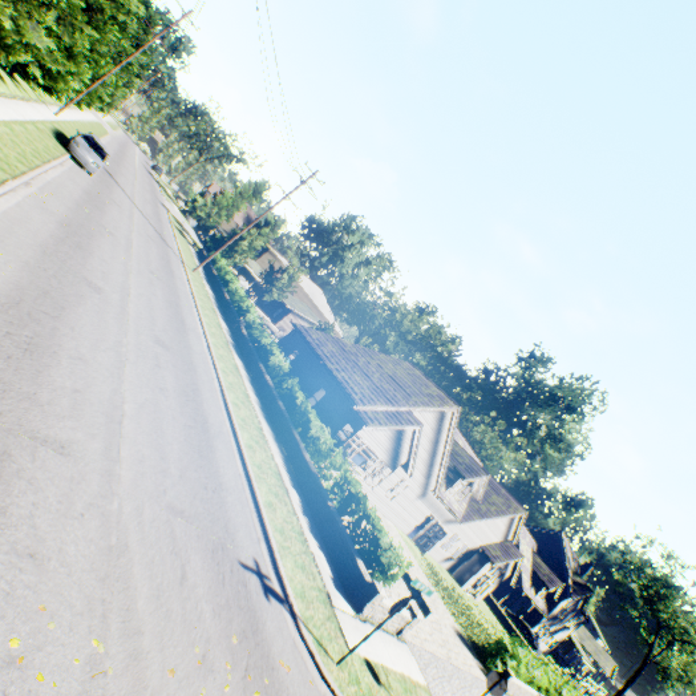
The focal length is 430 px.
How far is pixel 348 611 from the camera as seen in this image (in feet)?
37.5

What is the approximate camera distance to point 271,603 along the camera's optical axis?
8.74 m

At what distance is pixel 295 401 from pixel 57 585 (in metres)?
15.5

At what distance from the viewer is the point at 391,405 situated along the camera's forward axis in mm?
22275

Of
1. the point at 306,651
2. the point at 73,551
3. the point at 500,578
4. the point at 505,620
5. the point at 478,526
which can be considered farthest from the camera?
the point at 505,620

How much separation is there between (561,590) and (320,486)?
4592 centimetres

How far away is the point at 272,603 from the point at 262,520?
8.50 feet

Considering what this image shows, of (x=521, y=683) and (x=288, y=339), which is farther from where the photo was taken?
(x=288, y=339)

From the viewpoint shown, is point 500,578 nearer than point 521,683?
No

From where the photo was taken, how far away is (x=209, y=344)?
19.9 metres

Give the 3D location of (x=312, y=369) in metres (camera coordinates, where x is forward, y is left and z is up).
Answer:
(25.78, 2.10, -1.34)

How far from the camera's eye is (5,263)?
382 inches

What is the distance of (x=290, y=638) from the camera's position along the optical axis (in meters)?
8.37

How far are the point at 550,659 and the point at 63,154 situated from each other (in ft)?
240

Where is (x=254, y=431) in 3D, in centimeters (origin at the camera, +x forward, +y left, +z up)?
(1604, 349, -312)

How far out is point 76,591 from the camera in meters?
5.29

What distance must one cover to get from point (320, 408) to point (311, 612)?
13709mm

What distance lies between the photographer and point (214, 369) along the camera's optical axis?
59.0 feet

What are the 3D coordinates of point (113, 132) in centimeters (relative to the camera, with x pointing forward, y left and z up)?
(6779, 3655, 3370)

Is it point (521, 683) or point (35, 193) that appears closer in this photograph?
point (35, 193)

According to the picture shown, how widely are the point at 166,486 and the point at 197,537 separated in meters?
1.18

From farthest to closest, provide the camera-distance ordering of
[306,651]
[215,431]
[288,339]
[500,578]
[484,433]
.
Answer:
[484,433] → [500,578] → [288,339] → [215,431] → [306,651]

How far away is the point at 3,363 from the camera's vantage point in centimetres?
722
